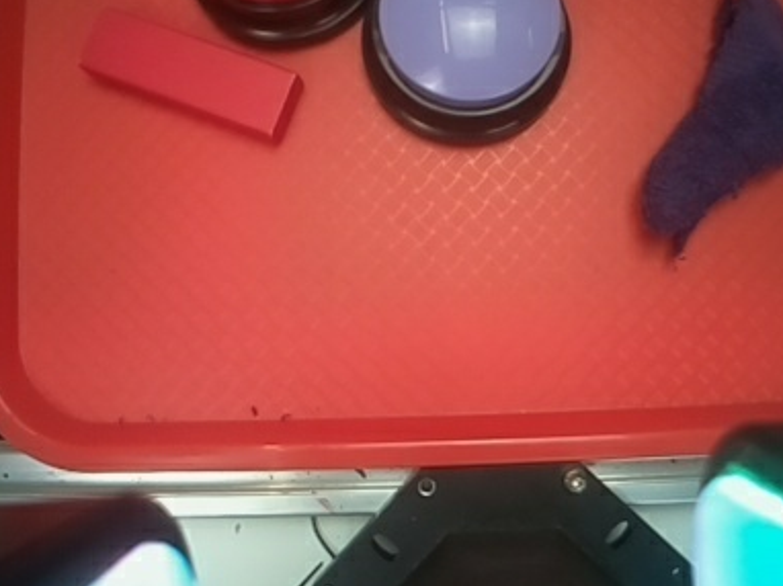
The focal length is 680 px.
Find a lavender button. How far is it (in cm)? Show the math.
Pixel: (468, 25)
Edges: (372, 24), (566, 24)
Size in pixels = 566 - 372 = 194 px
Real size ~ 7.7 cm
Depth = focal length * real size / size in pixels = 680 * 7.7 / 194 = 27.0 cm
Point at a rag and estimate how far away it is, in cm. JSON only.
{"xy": [738, 107], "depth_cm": 28.1}
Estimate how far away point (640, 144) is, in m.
0.295
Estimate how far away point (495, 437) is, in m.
0.275
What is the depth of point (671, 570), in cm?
26.2
